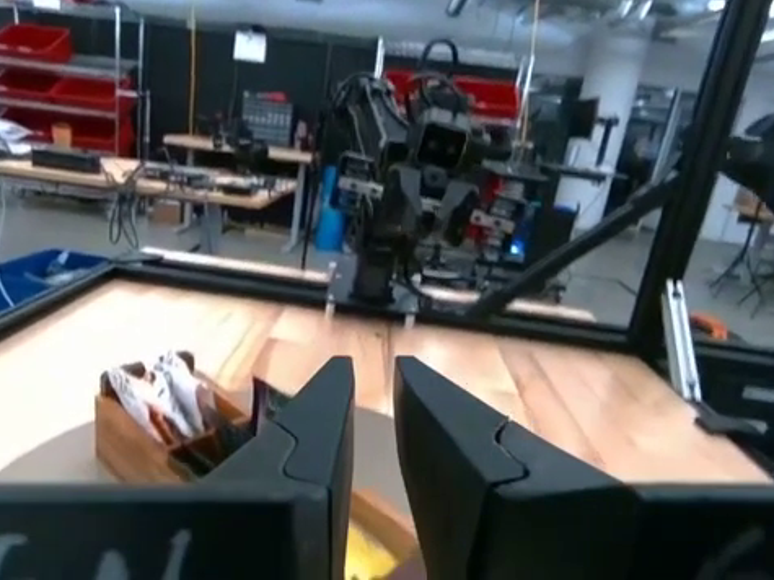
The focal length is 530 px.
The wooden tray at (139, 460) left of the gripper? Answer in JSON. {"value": true}
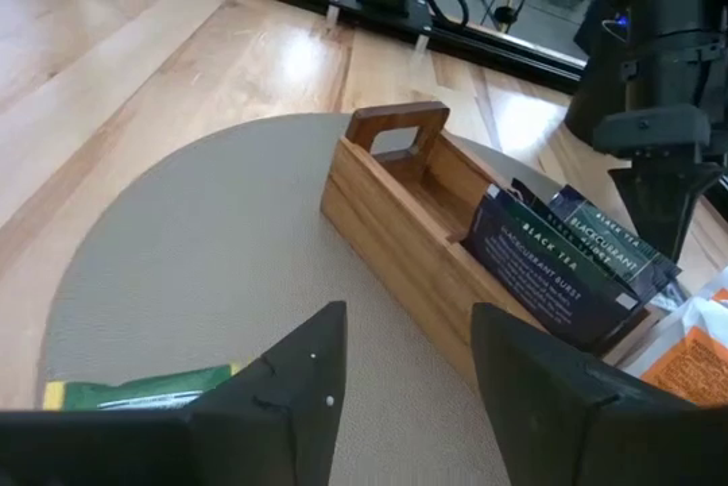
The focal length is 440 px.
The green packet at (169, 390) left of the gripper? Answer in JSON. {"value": true}
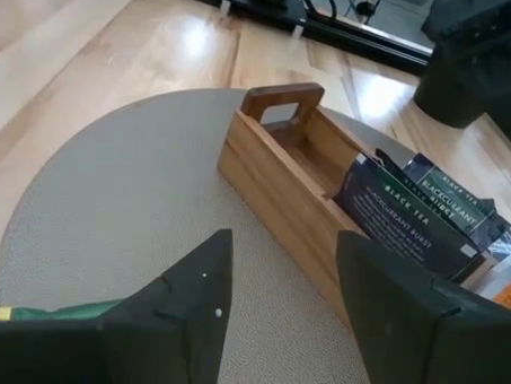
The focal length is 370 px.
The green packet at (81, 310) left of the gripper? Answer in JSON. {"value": true}
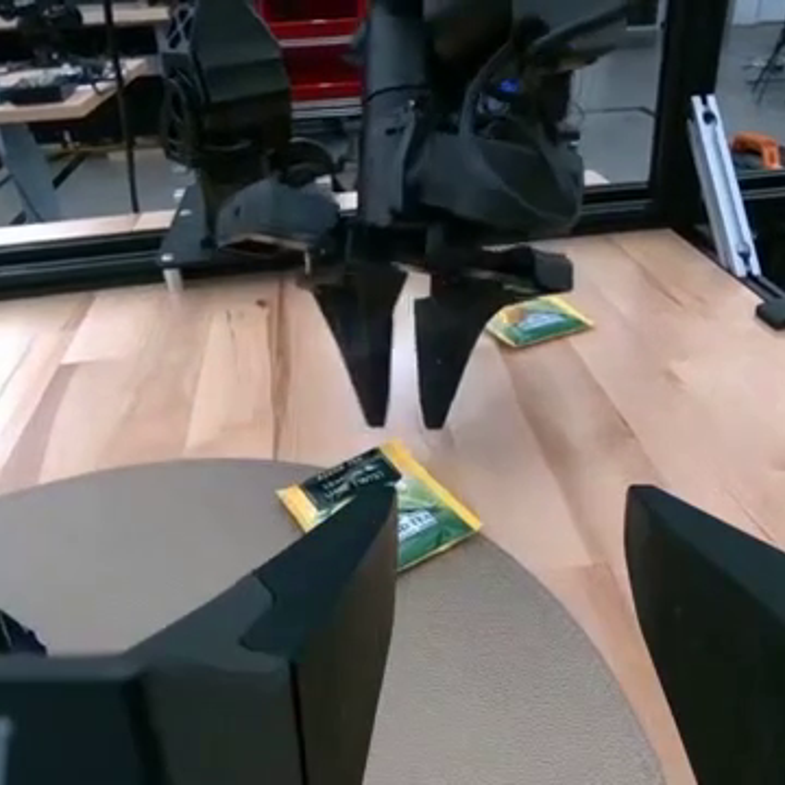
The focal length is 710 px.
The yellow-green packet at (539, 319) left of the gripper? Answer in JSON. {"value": false}
